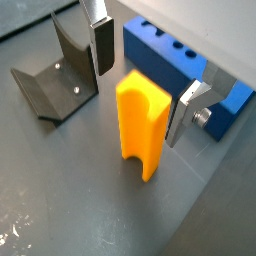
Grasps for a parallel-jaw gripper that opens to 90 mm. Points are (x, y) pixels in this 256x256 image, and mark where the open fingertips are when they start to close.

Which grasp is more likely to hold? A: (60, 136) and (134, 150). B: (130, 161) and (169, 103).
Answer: B

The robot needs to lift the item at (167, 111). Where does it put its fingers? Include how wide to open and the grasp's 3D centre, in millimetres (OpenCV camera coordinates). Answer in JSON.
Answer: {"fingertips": [[106, 113], [179, 126]], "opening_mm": 80, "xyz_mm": [18, -7, 171]}

